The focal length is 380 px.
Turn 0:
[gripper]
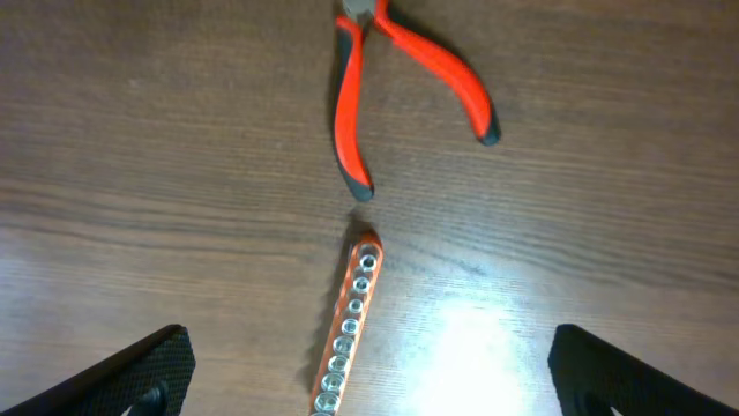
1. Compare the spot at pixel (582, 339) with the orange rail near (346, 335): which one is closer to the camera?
The spot at pixel (582, 339).
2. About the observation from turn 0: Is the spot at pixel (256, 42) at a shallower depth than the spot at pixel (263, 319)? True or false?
True.
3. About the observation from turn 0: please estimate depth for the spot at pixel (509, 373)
About 23.0cm.
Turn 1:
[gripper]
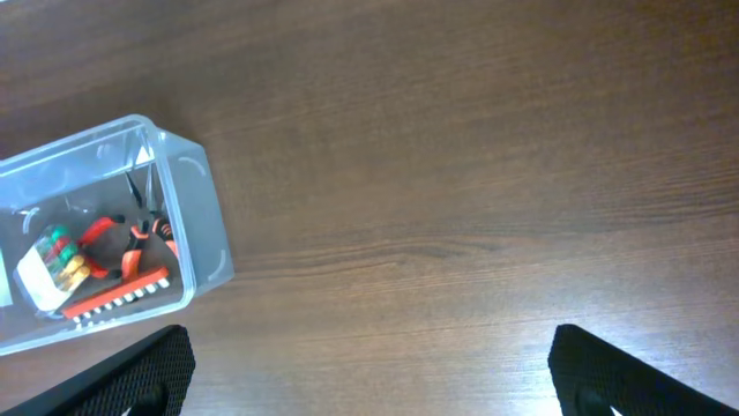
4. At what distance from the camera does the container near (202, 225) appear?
About 38.1cm.
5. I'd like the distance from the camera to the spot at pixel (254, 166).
About 43.0cm.
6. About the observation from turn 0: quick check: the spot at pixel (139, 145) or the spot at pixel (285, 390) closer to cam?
The spot at pixel (139, 145).
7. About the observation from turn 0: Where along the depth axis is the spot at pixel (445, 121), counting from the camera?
About 18.4cm.
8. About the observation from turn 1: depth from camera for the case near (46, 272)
About 42.9cm.
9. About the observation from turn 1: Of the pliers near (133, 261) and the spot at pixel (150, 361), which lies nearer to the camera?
The spot at pixel (150, 361).
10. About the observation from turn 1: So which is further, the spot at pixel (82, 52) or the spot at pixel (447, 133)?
The spot at pixel (82, 52).
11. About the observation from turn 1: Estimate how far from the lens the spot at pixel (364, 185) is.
About 40.6cm.
